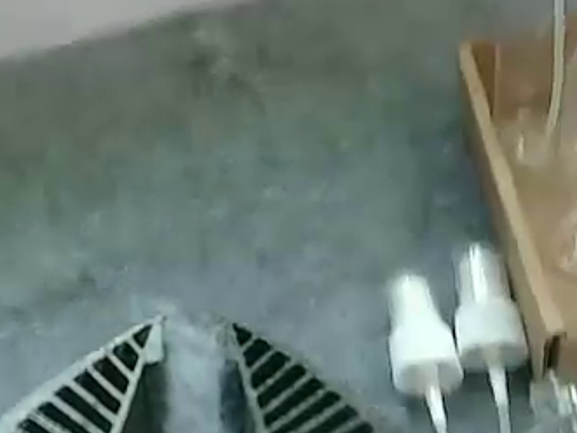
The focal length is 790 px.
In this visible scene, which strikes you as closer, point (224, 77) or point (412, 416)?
point (412, 416)

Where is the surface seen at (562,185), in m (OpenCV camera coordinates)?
(0.108, -0.012, 0.326)

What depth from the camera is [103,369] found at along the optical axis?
0.386ft

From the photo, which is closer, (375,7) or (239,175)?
(239,175)

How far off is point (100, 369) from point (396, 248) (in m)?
0.216

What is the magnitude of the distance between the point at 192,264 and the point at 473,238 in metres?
0.114

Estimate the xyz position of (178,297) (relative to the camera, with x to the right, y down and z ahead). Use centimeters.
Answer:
(-4.5, 3.3, 32.2)

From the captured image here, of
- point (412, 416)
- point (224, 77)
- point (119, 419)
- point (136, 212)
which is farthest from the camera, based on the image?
point (224, 77)

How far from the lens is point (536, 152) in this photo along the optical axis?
336 mm

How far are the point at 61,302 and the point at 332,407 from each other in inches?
9.77

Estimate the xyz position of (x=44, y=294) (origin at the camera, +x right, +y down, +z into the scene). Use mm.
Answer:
(-106, 34, 336)

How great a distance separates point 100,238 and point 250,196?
71 mm

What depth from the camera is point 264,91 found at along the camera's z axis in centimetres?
40.3

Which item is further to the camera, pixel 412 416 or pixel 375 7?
pixel 375 7

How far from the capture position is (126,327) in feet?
1.038

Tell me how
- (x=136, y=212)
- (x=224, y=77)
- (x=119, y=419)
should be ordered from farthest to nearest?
(x=224, y=77), (x=136, y=212), (x=119, y=419)

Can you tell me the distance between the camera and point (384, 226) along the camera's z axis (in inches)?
12.97

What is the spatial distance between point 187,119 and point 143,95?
0.037 metres

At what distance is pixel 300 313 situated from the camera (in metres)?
0.307

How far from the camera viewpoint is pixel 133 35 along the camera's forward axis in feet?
1.512

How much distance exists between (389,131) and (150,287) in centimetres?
13.0

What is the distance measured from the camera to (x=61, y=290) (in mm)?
336

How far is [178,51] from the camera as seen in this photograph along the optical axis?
0.440 metres
